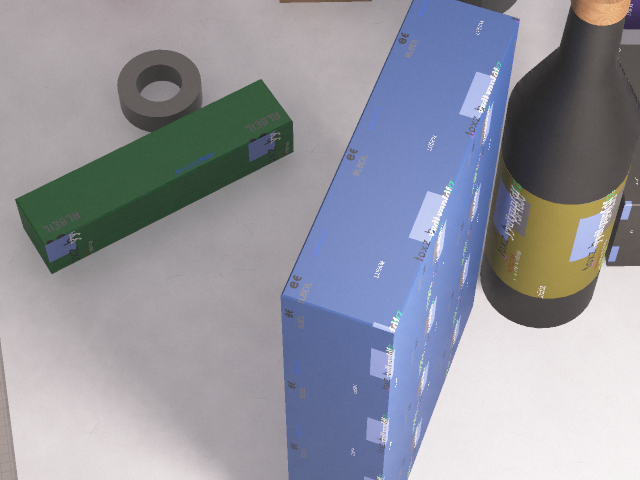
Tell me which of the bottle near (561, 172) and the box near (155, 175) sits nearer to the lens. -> the bottle
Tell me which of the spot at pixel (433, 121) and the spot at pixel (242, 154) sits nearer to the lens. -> the spot at pixel (433, 121)
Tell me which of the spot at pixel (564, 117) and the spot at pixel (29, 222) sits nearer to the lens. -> the spot at pixel (564, 117)
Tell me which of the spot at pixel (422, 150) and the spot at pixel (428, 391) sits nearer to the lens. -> the spot at pixel (422, 150)
